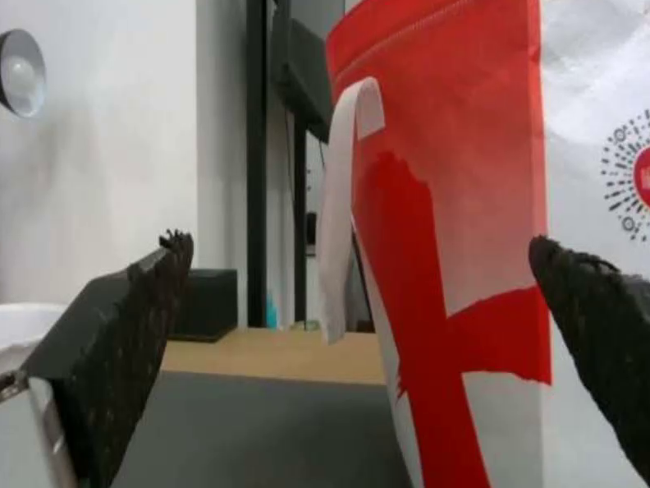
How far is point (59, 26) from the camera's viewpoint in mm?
928

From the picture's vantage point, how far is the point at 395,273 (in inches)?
9.05

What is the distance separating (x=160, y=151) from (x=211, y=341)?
364 millimetres

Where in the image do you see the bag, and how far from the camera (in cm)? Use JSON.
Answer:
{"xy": [464, 200], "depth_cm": 19.1}

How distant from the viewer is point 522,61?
6.96 inches

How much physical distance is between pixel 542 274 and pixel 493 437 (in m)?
0.09

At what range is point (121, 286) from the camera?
3.49 inches

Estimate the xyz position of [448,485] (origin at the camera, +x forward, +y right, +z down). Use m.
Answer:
(0.202, 0.063, 0.092)

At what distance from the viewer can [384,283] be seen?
0.798 ft

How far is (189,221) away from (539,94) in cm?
82.6

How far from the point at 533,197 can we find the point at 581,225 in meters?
0.02

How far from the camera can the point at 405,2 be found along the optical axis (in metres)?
0.22

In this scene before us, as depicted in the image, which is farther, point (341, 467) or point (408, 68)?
point (341, 467)

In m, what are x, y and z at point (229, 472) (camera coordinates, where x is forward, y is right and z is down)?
(0.374, -0.090, 0.162)

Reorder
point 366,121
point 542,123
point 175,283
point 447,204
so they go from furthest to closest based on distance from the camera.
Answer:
point 366,121
point 447,204
point 542,123
point 175,283

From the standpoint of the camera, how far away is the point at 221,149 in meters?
1.01

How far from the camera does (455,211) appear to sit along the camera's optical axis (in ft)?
0.64

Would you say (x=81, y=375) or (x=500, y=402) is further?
(x=500, y=402)
